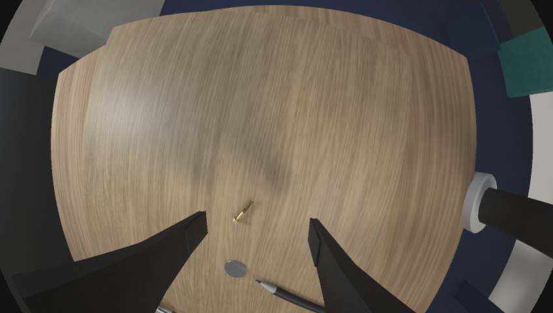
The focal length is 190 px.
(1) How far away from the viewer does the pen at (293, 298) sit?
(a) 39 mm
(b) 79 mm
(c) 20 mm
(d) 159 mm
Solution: (d) 159 mm
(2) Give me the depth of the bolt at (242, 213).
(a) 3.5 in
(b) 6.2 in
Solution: (b) 6.2 in
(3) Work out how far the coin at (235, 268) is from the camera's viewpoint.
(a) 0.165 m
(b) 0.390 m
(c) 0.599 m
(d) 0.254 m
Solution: (a) 0.165 m
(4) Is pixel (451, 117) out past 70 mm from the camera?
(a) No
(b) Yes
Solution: (b) Yes
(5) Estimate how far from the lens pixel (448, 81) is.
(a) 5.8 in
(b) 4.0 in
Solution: (a) 5.8 in
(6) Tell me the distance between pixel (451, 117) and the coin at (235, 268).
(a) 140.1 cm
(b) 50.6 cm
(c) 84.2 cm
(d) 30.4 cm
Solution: (d) 30.4 cm
